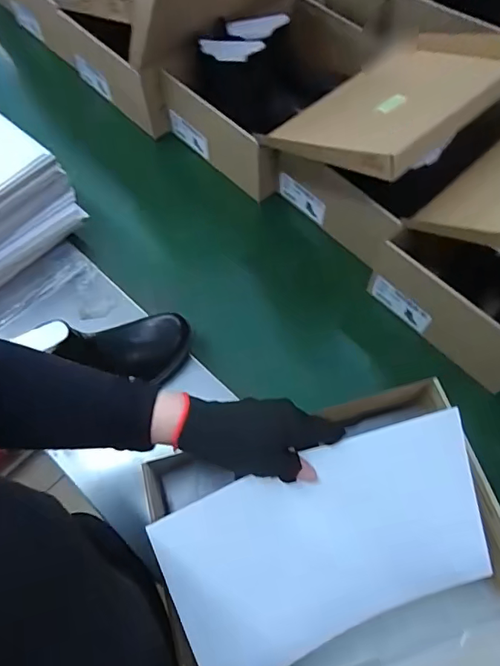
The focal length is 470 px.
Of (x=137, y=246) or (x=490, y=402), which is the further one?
(x=137, y=246)

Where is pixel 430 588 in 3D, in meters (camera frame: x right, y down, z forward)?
(0.182, 0.259, 0.454)

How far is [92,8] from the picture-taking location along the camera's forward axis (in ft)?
2.654

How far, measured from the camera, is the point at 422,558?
453 millimetres

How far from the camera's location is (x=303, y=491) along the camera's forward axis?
41.8cm

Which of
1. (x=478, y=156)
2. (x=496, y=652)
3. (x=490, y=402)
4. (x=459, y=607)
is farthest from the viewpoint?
(x=478, y=156)

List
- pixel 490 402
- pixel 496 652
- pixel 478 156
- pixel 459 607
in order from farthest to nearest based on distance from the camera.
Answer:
pixel 478 156
pixel 490 402
pixel 459 607
pixel 496 652

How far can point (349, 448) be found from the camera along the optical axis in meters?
0.424

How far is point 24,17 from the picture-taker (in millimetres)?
1071

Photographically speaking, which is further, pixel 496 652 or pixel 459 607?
pixel 459 607

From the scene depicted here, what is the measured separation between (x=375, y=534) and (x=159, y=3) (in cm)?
80.4

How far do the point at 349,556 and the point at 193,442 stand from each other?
18.9cm

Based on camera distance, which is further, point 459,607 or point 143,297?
point 143,297

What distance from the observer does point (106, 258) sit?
80.0 cm

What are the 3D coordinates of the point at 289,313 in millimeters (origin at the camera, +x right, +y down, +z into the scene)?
(68, -31, 804)

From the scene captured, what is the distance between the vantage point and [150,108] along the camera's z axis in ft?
3.030

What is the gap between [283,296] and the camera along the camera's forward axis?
81.0cm

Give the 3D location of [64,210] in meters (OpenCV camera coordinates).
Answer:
(-0.286, -0.187, 0.740)

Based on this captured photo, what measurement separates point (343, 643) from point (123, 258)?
64.1 cm

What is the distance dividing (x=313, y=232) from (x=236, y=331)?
0.220 metres

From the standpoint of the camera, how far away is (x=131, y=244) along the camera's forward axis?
2.628ft

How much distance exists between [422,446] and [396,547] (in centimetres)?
11.0

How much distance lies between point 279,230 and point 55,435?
0.563m
